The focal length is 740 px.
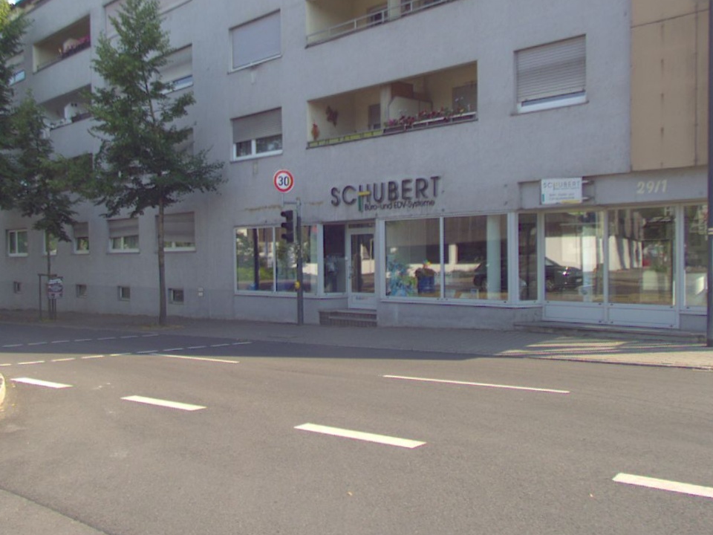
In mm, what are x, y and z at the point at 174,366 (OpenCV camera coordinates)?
(-3183, 1684, 12637)

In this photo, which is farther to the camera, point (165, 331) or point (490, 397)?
point (165, 331)

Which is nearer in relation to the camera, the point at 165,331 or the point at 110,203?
the point at 165,331

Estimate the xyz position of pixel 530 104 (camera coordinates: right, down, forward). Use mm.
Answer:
(3722, -3433, 16661)

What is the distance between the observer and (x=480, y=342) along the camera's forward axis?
15800 millimetres

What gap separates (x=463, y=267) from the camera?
21.8 meters

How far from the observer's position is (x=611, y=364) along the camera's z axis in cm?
1282

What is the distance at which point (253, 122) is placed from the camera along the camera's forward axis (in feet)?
73.9

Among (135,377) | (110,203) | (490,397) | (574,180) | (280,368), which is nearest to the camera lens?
(490,397)

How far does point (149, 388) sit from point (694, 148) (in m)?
10.3

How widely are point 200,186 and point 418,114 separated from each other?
676 centimetres

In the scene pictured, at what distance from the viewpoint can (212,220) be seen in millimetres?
23736

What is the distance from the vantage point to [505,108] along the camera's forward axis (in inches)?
653

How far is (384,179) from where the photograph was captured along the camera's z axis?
18.9 m

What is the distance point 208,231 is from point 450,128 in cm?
972

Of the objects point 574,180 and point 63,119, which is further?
point 63,119

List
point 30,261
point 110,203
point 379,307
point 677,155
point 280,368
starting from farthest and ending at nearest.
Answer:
point 30,261 → point 110,203 → point 379,307 → point 677,155 → point 280,368

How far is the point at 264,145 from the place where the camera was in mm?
22796

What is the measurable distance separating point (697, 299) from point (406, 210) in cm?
648

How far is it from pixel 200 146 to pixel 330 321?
7964mm

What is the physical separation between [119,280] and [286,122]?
10.8 metres

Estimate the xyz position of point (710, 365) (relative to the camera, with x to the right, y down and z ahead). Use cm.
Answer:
(546, 148, 1231)

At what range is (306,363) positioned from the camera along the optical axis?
13.4 m
